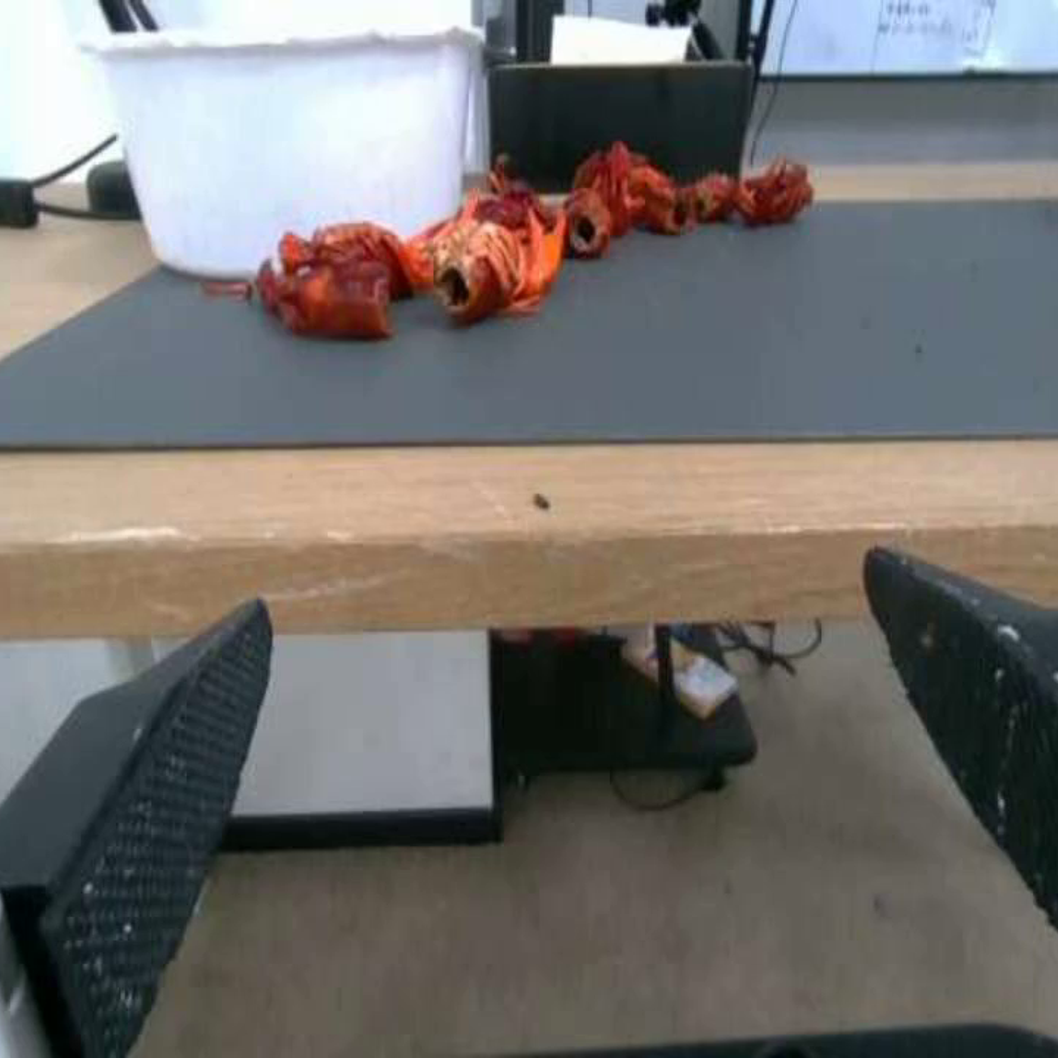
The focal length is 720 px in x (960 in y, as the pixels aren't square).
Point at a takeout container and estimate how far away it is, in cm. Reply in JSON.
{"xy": [300, 122], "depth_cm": 34.3}
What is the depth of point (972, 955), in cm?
98.3
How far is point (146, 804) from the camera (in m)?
0.083
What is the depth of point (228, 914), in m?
1.057
